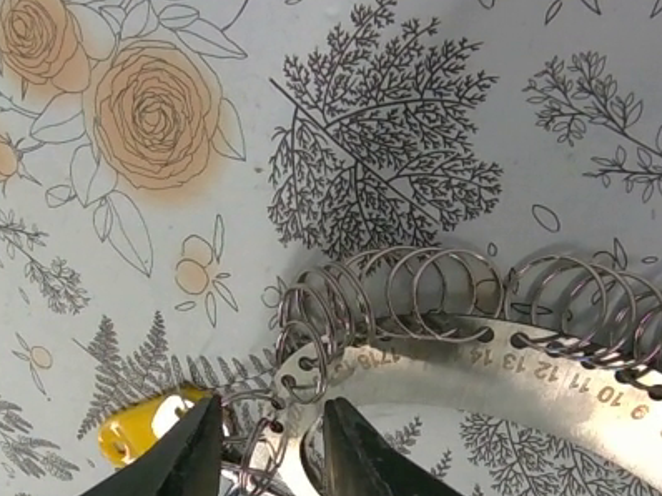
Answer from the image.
L/R of the yellow key at (128, 433) w.r.t. gripper = left
forward gripper travel left to the yellow key at (128, 433) (millimeters) = 27
